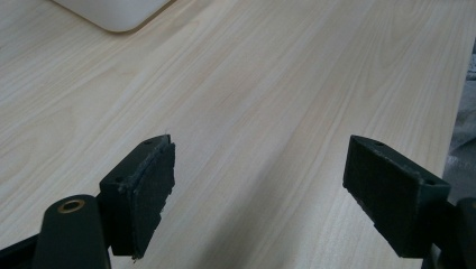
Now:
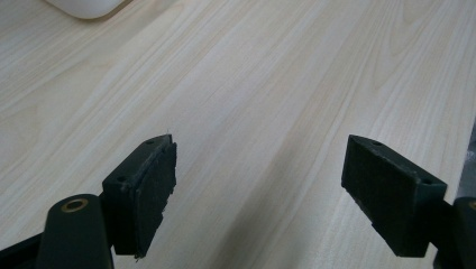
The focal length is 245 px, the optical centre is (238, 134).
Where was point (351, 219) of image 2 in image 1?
[349, 206]
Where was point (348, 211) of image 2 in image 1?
[346, 200]
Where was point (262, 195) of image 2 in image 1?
[271, 186]
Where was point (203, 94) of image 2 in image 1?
[218, 99]
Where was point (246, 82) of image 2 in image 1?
[255, 89]
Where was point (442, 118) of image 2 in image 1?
[427, 122]
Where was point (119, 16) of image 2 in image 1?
[142, 30]
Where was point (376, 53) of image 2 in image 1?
[369, 65]
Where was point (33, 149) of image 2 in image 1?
[69, 144]
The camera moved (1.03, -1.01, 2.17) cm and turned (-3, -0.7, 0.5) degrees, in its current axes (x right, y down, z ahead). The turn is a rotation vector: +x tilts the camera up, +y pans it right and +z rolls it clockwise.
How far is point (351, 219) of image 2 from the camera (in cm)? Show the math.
Match in image 1: (349, 206)
Lens distortion: small
Corrected for the turn = (349, 206) rotated by (3, 0.7, -0.5) degrees = (352, 192)
Parallax in y = 192 - 219 = -27 px
Pixels from centre = 192 - 134 = 58 px
Depth = (focal length · move down - pixels from centre · move ahead) / parallax = (245 · (-1.01) - 58 · 2.17) / (-27) = (-247.45 - 125.86) / (-27) = -373.31 / (-27) = 13.8 cm
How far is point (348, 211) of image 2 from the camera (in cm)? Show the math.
Match in image 1: (346, 200)
Lens distortion: small
Corrected for the turn = (346, 200) rotated by (3, 0.7, -0.5) degrees = (349, 186)
Parallax in y = 186 - 211 = -25 px
Pixels from centre = 186 - 134 = 52 px
Depth = (focal length · move down - pixels from centre · move ahead) / parallax = (245 · (-1.01) - 52 · 2.17) / (-25) = (-247.45 - 112.84) / (-25) = -360.29 / (-25) = 14.4 cm
